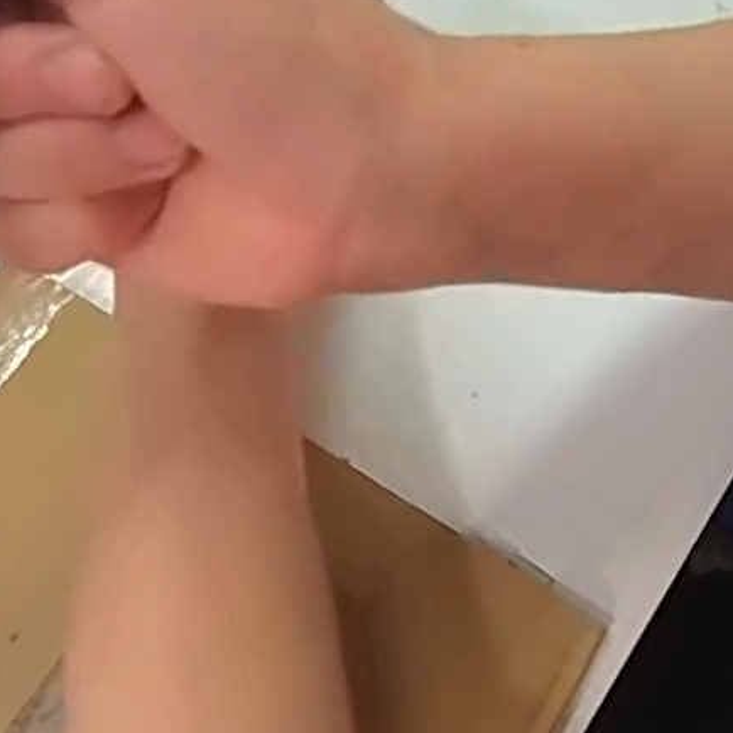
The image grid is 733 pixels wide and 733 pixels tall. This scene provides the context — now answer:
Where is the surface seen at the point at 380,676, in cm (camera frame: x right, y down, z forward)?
(0.4, 9.2, 28.5)

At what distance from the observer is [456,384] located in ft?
1.035

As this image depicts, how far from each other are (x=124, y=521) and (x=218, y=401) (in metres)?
0.035

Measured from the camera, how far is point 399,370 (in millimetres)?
314

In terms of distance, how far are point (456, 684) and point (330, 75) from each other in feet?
0.630

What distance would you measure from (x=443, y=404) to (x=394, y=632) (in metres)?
0.074

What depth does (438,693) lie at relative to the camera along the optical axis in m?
0.286

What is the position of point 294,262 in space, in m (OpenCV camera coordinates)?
(-0.014, -0.021, 0.189)

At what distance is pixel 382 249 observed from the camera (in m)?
0.191

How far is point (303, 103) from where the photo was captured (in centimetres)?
16.6

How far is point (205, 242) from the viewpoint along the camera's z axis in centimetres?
19.0

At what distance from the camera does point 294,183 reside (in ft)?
0.580

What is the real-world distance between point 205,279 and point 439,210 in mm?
49

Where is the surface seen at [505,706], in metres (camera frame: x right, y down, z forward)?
(0.041, 0.101, 0.286)

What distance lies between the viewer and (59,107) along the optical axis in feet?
0.560

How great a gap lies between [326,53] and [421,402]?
165 mm

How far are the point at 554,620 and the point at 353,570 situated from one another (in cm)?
6.3

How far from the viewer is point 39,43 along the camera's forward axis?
0.167 m
